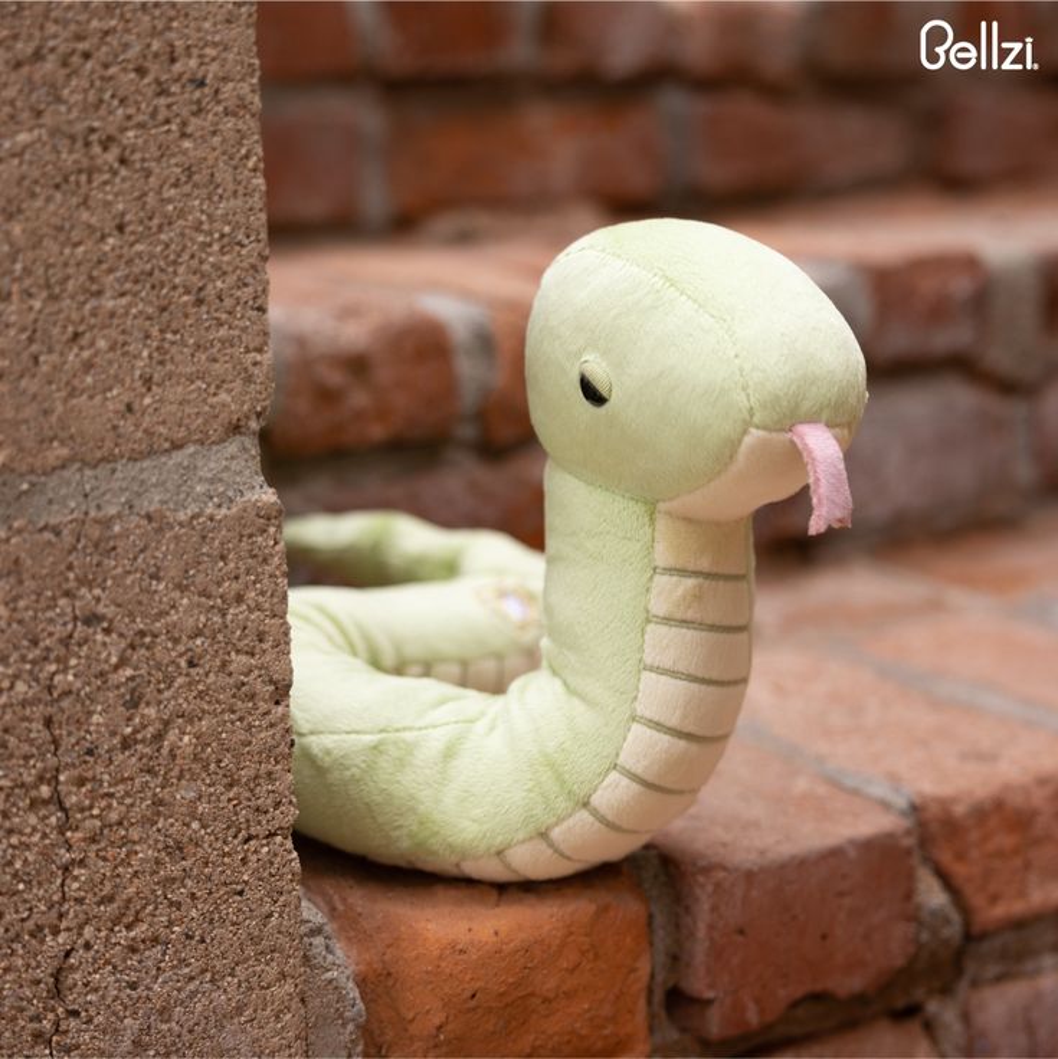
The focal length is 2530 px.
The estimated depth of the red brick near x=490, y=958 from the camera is 28.2 in.
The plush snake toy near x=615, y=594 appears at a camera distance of 27.3 in.
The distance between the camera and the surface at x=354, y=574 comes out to 35.4 in.
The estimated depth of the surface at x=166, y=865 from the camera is 25.4 in.
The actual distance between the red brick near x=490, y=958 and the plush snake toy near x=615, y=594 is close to 4.4 in.
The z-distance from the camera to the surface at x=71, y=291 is 23.8 in.
